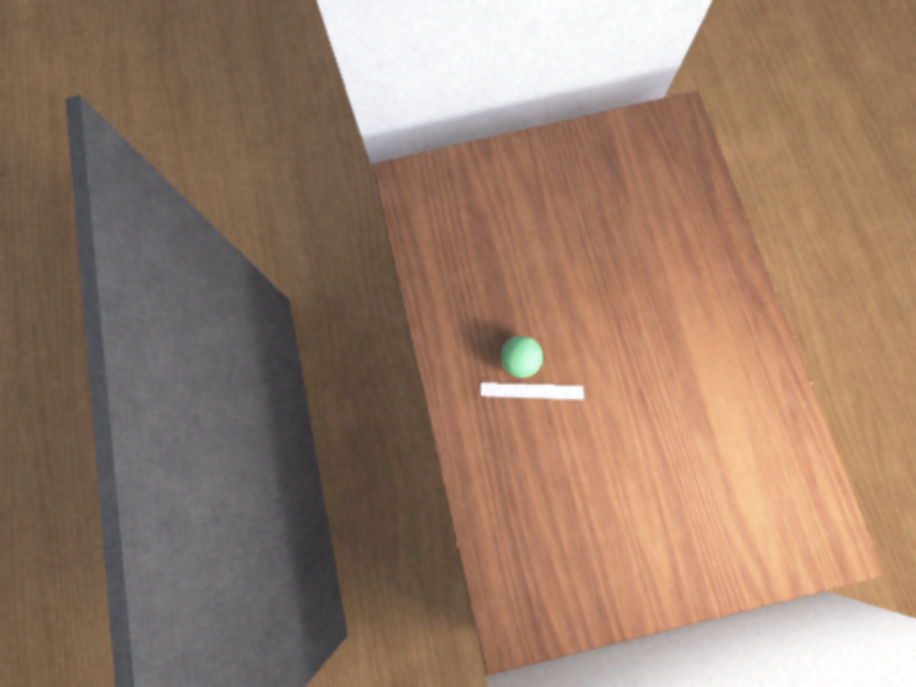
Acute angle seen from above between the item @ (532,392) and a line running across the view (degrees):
2 deg
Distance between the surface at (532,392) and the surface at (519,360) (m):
0.077 m
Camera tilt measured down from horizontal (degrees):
76 deg
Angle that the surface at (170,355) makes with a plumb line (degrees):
0 deg
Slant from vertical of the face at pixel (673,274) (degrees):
90 deg
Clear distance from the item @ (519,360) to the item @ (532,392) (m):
0.017 m
